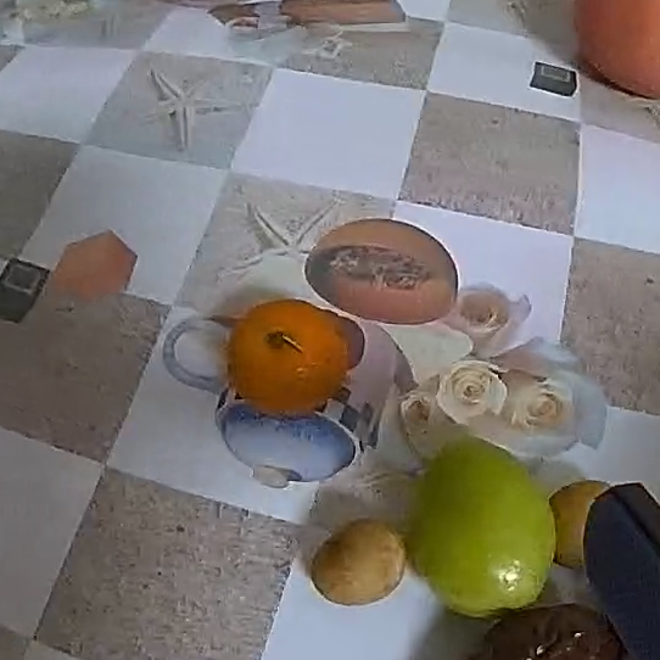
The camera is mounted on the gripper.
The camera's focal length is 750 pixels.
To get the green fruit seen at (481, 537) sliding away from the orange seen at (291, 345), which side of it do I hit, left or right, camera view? left
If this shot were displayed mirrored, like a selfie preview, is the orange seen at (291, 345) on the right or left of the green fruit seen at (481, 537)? right
